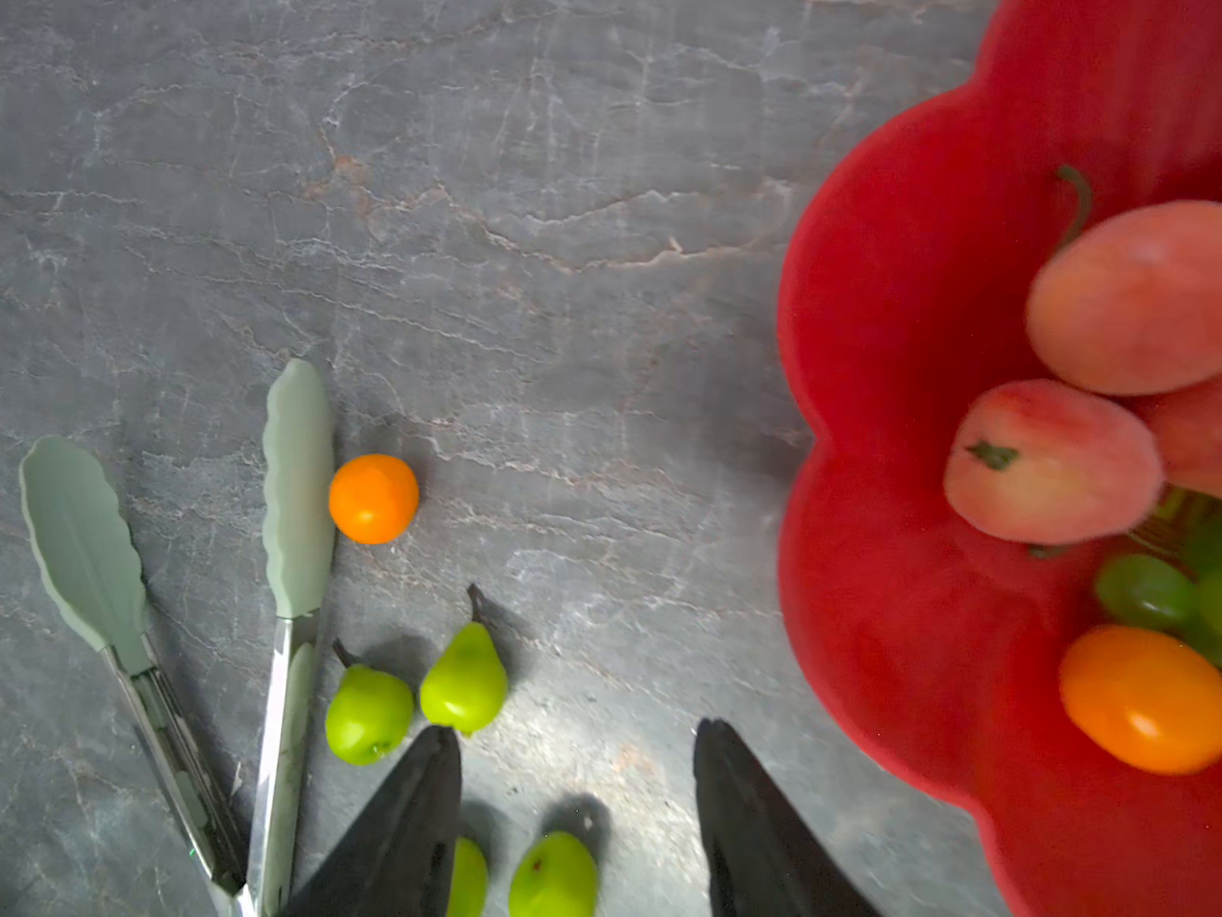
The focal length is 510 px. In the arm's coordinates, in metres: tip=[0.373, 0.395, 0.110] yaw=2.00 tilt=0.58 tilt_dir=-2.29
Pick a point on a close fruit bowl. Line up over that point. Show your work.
Close fruit bowl: at (889, 358)
Spot straight below the gripper: (648, 622)
Gap right in the image ≈ 0.074 m
Gap up in the image ≈ 0.080 m
Image right, in the arm's axes = (cos(yaw), sin(yaw)) = (cos(2.00), sin(2.00)) = (-0.416, 0.909)
Image up, in the arm's axes = (-sin(yaw), cos(yaw)) = (-0.909, -0.416)
Move = gap right · image right + gap up · image up = 0.074 · (-0.416, 0.909) + 0.080 · (-0.909, -0.416) = (-0.104, 0.034) m
Target = tip + move = (0.373, 0.395) + (-0.104, 0.034) = (0.269, 0.429) m
Length of the move = √((-0.104)² + 0.034²) = 0.109 m
Lined up before moving (within 0.02 m)? 0.109 ≥ 0.02, so no
